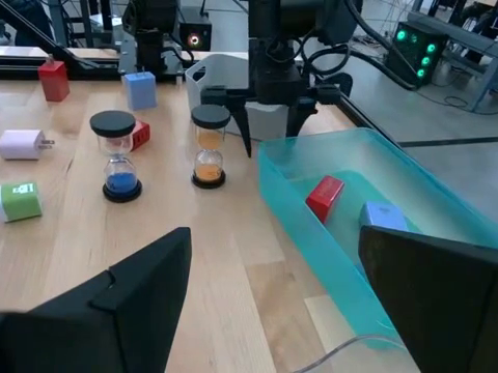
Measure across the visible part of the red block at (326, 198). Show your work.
True span ≈ 2.9 cm
Opposite edges: (312, 190), (335, 203)
Apparent span = √((335 - 312)² + (203 - 190)²) = 26 px
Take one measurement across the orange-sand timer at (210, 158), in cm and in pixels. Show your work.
True span ≈ 10.7 cm
Opposite edges: (210, 105), (210, 188)
Apparent span = 188 - 105 = 83 px
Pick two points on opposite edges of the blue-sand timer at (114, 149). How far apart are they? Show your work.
True span ≈ 10.7 cm
Opposite edges: (111, 111), (120, 202)
Apparent span = √((120 - 111)² + (202 - 111)²) = 91 px
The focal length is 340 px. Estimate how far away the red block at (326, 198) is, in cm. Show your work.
Depth = focal length · true span / apparent span = 340 · 2.9 / 26 = 37.9 cm
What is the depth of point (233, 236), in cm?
38.1
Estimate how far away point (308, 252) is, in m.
0.35
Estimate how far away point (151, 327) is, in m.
0.07
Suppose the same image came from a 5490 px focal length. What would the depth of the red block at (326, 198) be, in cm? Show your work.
Depth = focal length · true span / apparent span = 5490 · 2.9 / 26 = 612.3 cm
